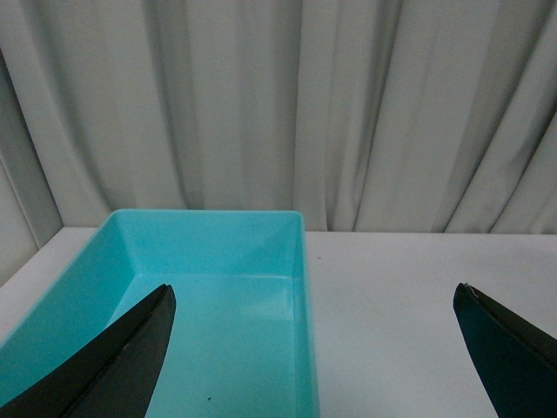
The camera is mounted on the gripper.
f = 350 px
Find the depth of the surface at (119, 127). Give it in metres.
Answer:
0.491
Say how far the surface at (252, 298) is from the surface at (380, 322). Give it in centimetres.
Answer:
16.1
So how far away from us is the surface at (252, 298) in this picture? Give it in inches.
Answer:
17.6
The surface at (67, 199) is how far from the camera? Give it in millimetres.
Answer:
559
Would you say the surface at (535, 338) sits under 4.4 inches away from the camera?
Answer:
Yes
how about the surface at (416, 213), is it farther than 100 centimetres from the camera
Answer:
No
